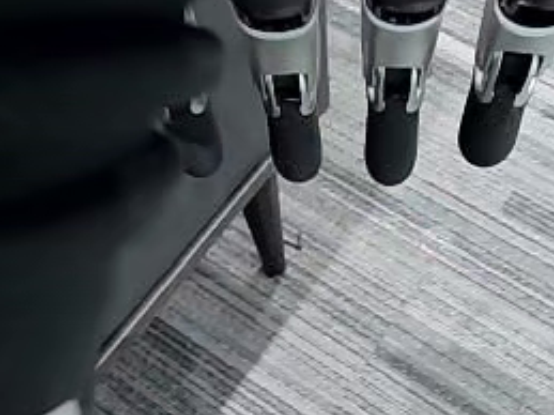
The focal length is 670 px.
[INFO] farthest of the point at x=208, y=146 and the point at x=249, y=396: the point at x=249, y=396
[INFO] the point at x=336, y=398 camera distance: 60.9cm
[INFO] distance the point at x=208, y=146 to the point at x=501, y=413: 48.5cm
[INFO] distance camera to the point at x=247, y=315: 65.9cm
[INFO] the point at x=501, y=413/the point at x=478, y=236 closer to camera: the point at x=501, y=413
